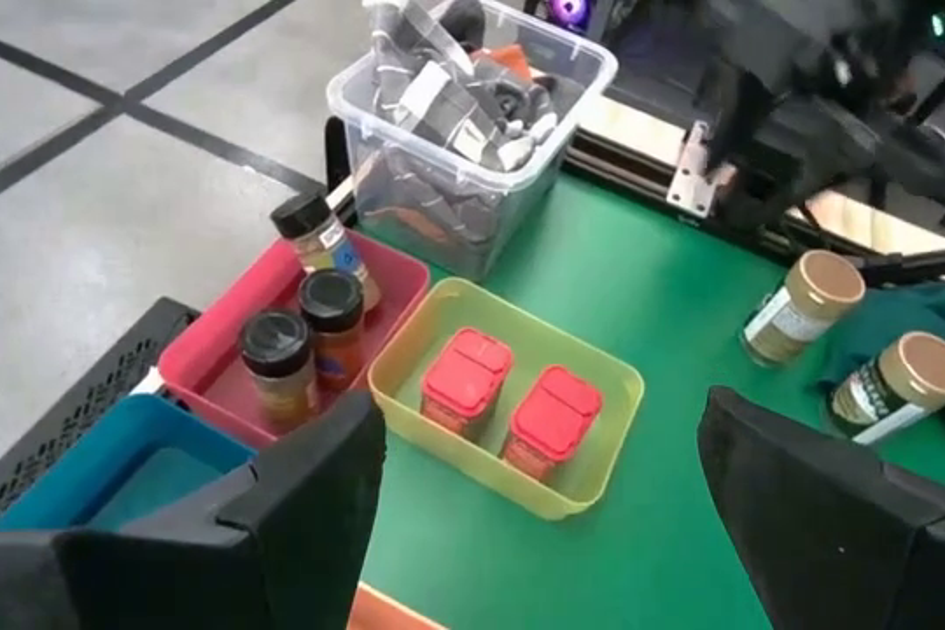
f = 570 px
Find: distance between gripper tips and the blue tray @ column 116, row 482.
Answer:
0.40 meters.
